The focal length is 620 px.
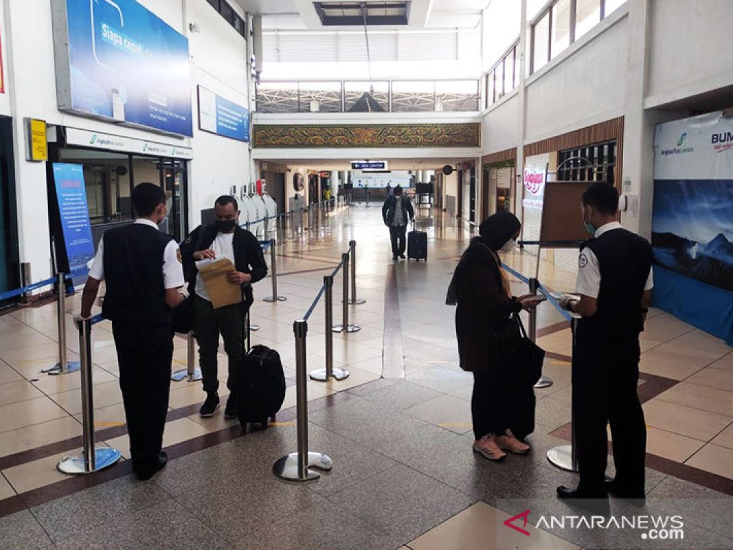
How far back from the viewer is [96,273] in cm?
360

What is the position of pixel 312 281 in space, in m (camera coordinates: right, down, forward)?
(-0.98, 0.12, 11.24)

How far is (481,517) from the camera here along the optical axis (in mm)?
3171

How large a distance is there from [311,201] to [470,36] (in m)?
23.4

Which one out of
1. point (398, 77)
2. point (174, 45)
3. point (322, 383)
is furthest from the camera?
point (398, 77)

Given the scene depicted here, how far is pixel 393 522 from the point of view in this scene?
3.13 metres

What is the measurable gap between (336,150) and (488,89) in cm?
561

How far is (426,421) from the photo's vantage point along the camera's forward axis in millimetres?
4469

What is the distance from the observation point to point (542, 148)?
1375 centimetres

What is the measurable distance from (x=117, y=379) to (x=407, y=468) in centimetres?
307

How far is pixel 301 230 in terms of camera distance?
887 inches

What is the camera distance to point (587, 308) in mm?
3087

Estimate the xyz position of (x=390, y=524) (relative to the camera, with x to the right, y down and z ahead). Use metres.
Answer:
(0.12, 1.24, 3.11)

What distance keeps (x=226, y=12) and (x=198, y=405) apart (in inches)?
685

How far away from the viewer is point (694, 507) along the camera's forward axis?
323 centimetres

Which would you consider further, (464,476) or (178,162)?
(178,162)

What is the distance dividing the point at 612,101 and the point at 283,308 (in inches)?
235

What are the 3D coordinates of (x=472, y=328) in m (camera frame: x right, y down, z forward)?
(0.64, 0.32, 3.73)

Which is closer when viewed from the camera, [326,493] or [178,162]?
[326,493]

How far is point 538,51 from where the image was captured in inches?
577

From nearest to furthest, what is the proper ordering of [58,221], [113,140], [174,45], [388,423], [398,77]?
[388,423], [58,221], [113,140], [174,45], [398,77]

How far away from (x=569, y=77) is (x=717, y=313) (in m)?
6.54

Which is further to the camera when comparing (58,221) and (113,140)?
(113,140)
